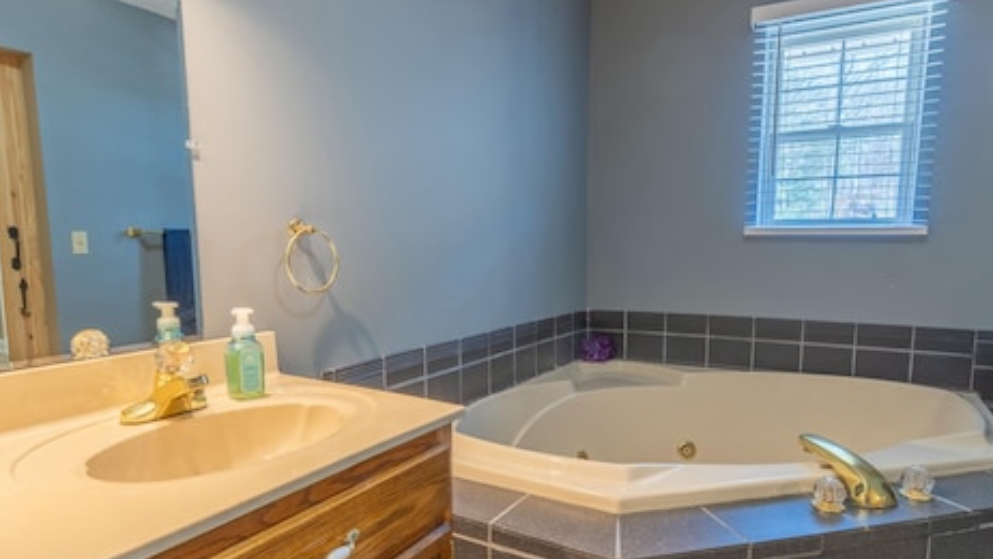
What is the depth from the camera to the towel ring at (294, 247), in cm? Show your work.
Edges: (308, 222), (308, 294)
Real span across the line of sight ~ 18.0 cm
Apparent span = 294 - 222 = 72 px
Focal length ~ 640 px
Distance = focal length * real span / apparent span = 640 * 18.0 / 72 = 160.0 cm
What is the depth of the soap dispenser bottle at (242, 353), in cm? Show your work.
Edges: (242, 306), (247, 399)
Real span across the line of sight ~ 18.9 cm
Apparent span = sqrt((247 - 242)**2 + (399 - 306)**2) = 93 px
Distance = focal length * real span / apparent span = 640 * 18.9 / 93 = 130.1 cm
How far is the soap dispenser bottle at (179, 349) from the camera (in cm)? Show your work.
Edges: (154, 302), (200, 409)
Real span across the line of sight ~ 22.3 cm
Apparent span = sqrt((200 - 154)**2 + (409 - 302)**2) = 116 px
Distance = focal length * real span / apparent span = 640 * 22.3 / 116 = 123.0 cm
